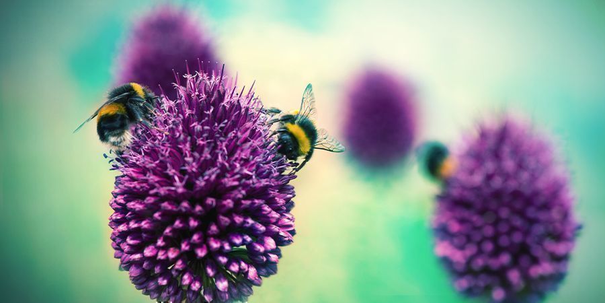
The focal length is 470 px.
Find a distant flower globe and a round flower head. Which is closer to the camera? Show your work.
Distant flower globe: at (163, 48), depth ≈ 13.7 cm
Round flower head: at (379, 119), depth ≈ 16.6 cm
Depths: 13.7 < 16.6
Closer to the camera: distant flower globe
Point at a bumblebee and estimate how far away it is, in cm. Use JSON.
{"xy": [302, 131], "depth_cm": 8.6}
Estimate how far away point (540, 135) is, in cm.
12.3
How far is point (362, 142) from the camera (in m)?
0.17
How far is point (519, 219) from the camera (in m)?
0.11
